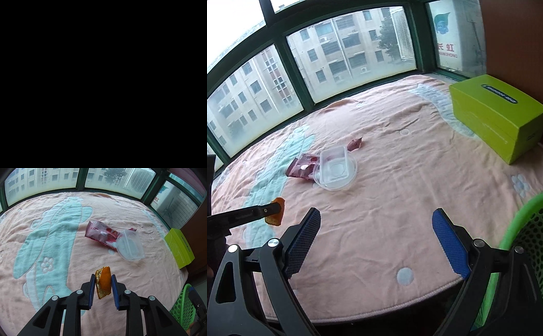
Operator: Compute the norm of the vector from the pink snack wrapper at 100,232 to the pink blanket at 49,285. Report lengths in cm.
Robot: 18.0 cm.
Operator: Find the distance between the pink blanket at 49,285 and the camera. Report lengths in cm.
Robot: 13.6 cm.
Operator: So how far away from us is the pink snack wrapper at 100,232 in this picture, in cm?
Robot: 21.5 cm.
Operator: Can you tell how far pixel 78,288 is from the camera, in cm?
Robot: 15.1 cm.
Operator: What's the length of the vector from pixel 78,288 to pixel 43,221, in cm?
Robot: 25.4 cm.
